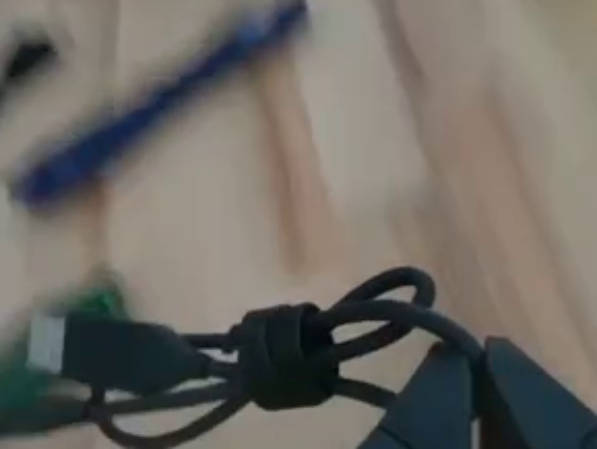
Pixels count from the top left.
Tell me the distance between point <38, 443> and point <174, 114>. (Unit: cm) Roughly 15.7 cm
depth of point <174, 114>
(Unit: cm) Roughly 33.0 cm
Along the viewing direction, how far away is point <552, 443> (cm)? Roughly 6.7 cm
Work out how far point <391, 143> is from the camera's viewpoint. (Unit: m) Roughly 0.283 m
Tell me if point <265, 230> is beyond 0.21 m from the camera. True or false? True
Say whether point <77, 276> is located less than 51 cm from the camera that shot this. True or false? True
